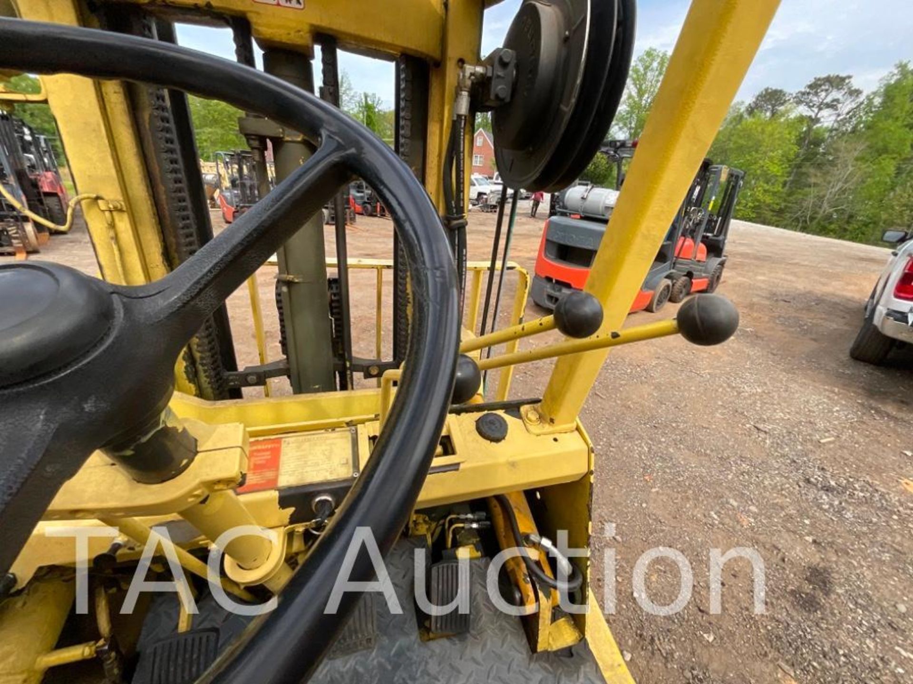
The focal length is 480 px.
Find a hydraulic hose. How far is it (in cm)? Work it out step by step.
Pixel: (529, 562)
Opposite edges: (495, 494), (569, 592)
Apparent size = sqrt((569 - 495)**2 + (592 - 494)**2) = 123 px
Actual size ~ 16.9 cm
Distance = focal length * actual size / apparent size = 480 * 16.9 / 123 = 66.0 cm
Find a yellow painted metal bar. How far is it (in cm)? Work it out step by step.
Pixel: (582, 344)
Opposite edges: (479, 365), (677, 326)
Apparent size = sqrt((677 - 479)**2 + (365 - 326)**2) = 202 px
Actual size ~ 21.2 cm
Distance = focal length * actual size / apparent size = 480 * 21.2 / 202 = 50.4 cm
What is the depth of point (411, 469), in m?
0.275
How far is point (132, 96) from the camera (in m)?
0.577
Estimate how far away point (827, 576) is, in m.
0.994
